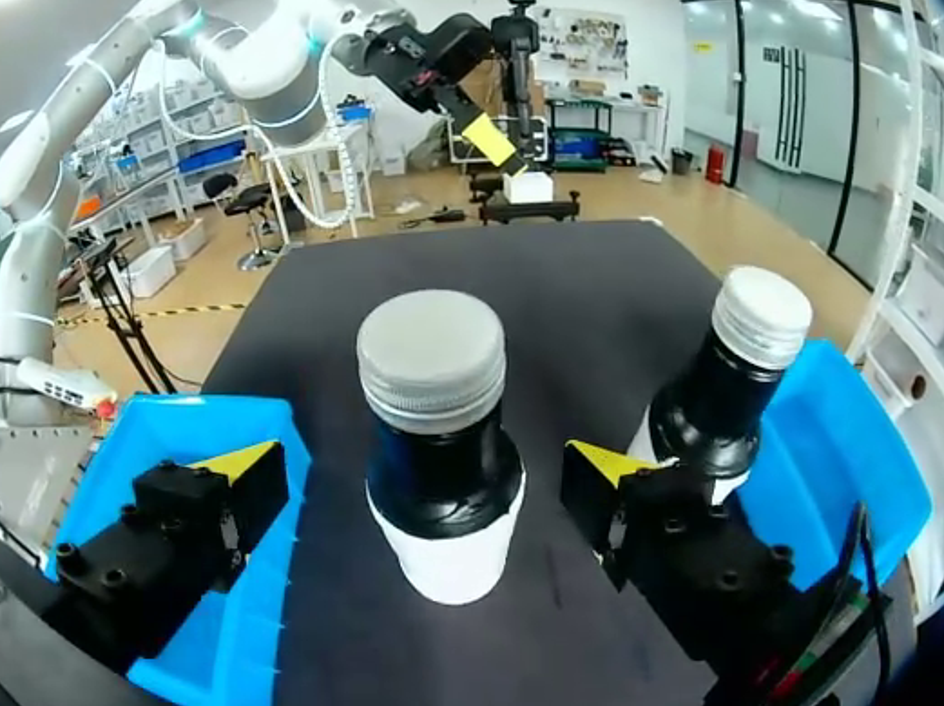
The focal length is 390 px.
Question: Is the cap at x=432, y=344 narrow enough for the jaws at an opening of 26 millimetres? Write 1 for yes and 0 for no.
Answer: 0

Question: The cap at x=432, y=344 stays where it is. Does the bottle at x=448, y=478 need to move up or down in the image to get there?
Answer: up

